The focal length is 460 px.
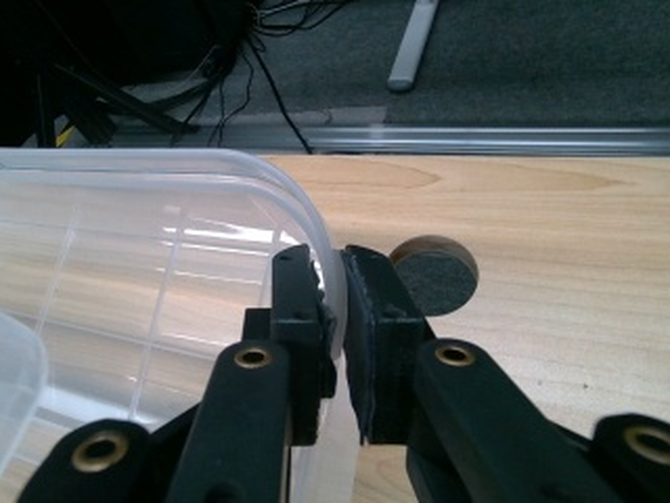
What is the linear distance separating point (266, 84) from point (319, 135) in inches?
12.63

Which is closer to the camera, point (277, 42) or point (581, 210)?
point (581, 210)

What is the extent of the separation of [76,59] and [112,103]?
0.152m

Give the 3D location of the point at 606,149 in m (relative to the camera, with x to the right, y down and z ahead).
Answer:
(0.583, -0.220, 1.044)

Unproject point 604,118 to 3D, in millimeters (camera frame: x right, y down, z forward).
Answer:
(607, -303, 1095)

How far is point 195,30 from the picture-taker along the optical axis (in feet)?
4.510

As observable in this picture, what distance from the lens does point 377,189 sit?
29.1 centimetres

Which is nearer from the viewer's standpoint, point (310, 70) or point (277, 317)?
point (277, 317)

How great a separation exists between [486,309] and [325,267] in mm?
157

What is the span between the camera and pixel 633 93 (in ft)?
3.650

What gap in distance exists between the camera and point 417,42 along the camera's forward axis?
4.365ft

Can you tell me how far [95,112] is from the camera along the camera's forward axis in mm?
1385

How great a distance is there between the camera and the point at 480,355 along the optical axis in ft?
0.237

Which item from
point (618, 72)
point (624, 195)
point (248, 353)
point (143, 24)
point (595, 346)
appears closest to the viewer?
point (248, 353)

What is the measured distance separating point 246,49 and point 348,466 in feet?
5.304

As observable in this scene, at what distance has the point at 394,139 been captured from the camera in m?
1.199

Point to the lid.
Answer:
[162, 242]

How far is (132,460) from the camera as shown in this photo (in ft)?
0.169
